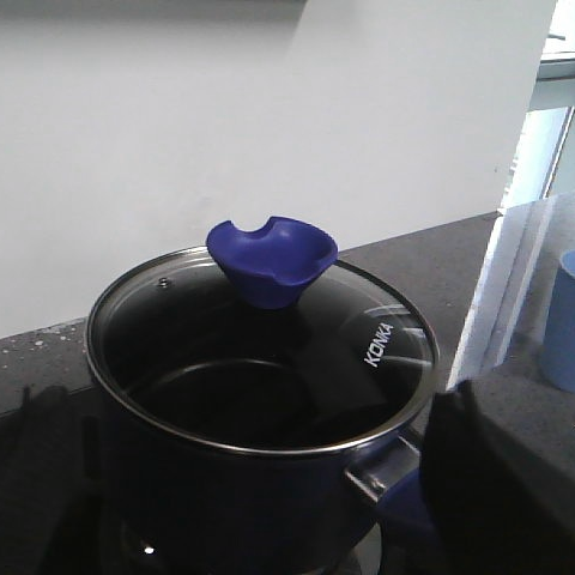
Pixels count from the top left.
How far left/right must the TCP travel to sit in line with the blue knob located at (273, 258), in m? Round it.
0.01 m right.

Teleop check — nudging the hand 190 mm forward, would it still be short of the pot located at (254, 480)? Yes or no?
No.

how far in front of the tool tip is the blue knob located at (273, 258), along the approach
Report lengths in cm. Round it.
~16 cm.

